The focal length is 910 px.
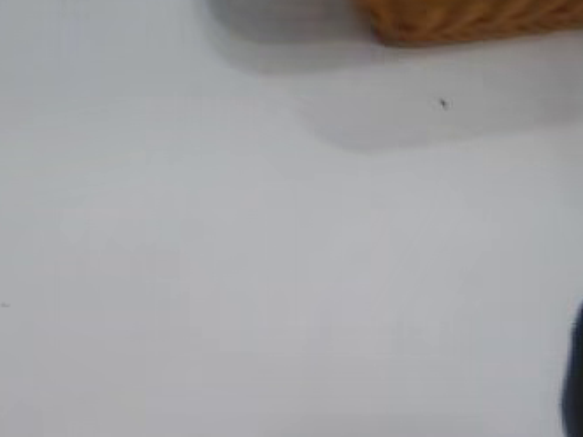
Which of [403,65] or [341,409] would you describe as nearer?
[341,409]

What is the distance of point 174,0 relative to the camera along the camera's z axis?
45.1 centimetres

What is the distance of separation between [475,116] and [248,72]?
0.352ft

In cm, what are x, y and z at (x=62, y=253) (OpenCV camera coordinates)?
(-9.4, 1.4, 37.2)

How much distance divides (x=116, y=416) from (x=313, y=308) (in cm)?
8.5

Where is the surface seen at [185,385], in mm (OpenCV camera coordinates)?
(-40, 62, 344)

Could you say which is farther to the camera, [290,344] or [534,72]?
[534,72]

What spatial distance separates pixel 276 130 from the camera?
0.41m

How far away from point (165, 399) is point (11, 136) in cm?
14.3

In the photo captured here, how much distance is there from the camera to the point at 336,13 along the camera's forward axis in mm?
450

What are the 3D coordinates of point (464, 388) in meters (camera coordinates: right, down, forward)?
(0.065, 0.063, 0.348)

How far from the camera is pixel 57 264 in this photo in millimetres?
369

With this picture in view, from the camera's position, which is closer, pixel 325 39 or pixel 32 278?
pixel 32 278

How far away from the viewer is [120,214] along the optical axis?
38.2cm

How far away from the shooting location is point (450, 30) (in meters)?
0.42

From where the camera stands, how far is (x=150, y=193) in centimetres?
38.8

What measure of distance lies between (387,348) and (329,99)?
0.12 metres

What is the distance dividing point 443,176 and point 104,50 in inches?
6.74

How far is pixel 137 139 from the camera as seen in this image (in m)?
0.40

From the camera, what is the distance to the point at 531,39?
444 millimetres

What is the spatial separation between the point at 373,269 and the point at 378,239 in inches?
0.58
